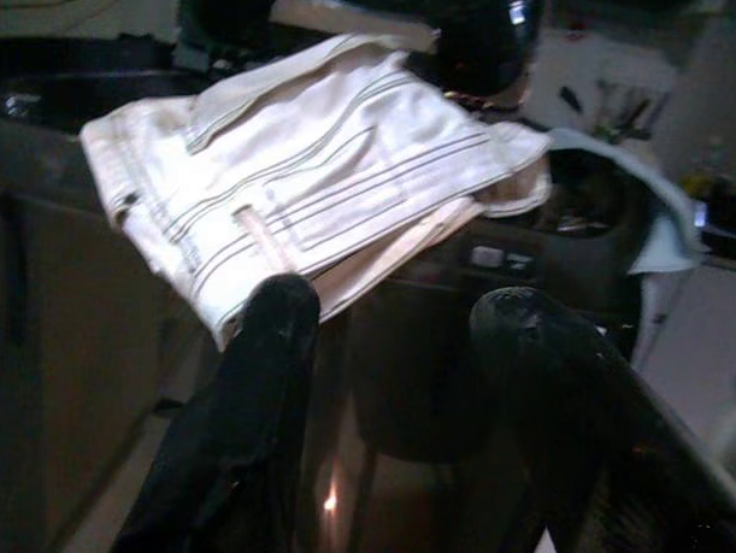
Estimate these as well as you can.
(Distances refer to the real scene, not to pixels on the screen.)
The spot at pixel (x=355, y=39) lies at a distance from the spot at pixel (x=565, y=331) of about twenty-seven centimetres.
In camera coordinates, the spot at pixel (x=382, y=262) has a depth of twenty-five centimetres.
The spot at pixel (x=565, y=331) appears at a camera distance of eight centimetres.
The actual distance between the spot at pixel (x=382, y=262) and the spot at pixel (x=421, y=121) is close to eight centimetres.
